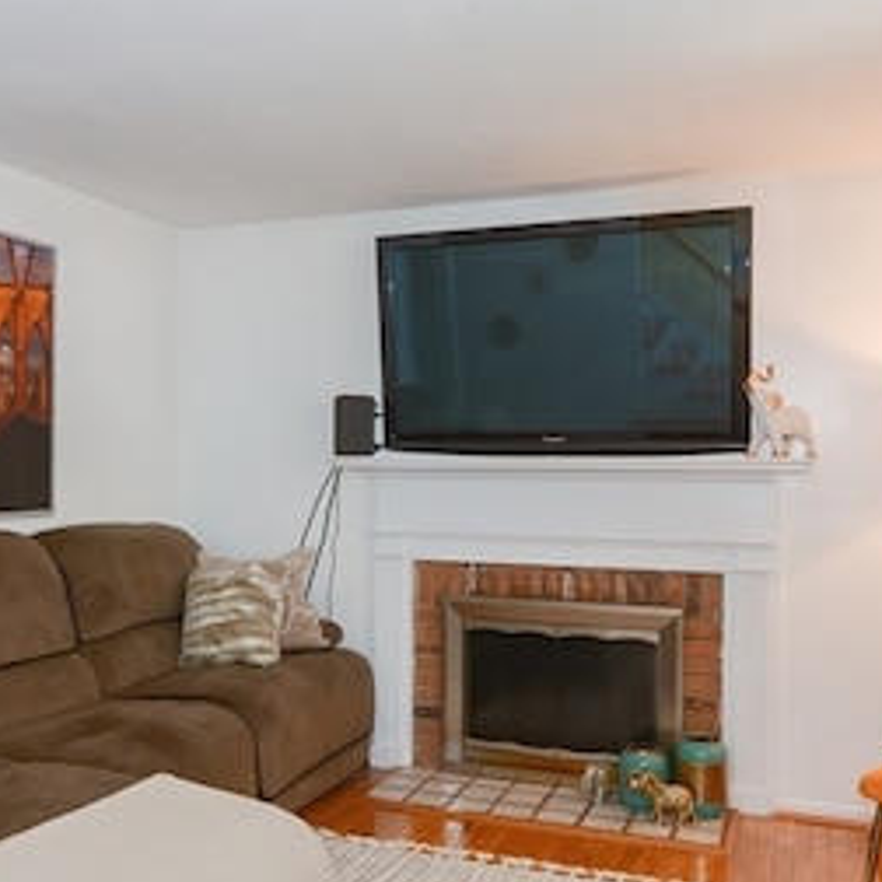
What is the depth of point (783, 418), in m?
3.77
